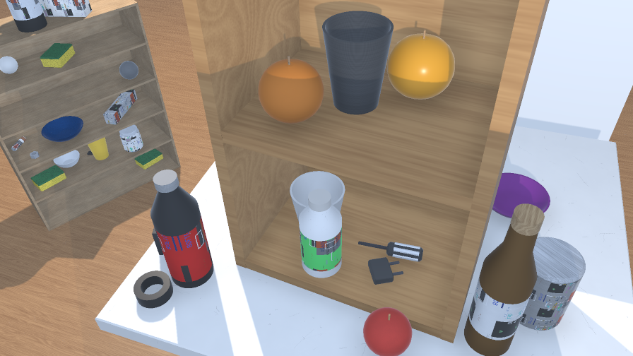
1. Can you tell how far the can at <552, 282> is from the camera? I need it in m. No need to be exact.
0.63
2. Which is nearest the camera out of the bowl at <519, 193> and the screwdriver at <399, 250>?
screwdriver
3. Does point <391, 104> fall at a range of less than 1m from the camera? (Y/N)
Y.
4. What's the depth to point <553, 295>? I need it in m. No need to be exact.
0.64
5. What depth does the camera see point <618, 134> at? I need it in m. No need to be exact.
2.37
